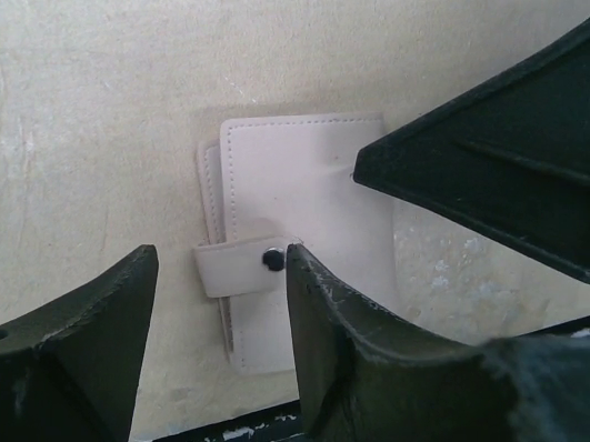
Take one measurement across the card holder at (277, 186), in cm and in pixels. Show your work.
True size ≈ 9.2 cm
Opposite edges: (193, 250), (393, 235)
Apparent size = √((393 - 193)² + (250 - 235)²) = 201 px
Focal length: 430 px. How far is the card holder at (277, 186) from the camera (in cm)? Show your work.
Distance from the camera = focal length · true size / apparent size = 430 · 9.2 / 201 = 19.7 cm
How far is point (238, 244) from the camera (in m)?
0.18
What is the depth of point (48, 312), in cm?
8.6
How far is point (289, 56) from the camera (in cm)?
18.7
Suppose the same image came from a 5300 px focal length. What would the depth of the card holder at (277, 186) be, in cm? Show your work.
Distance from the camera = focal length · true size / apparent size = 5300 · 9.2 / 201 = 242.6 cm
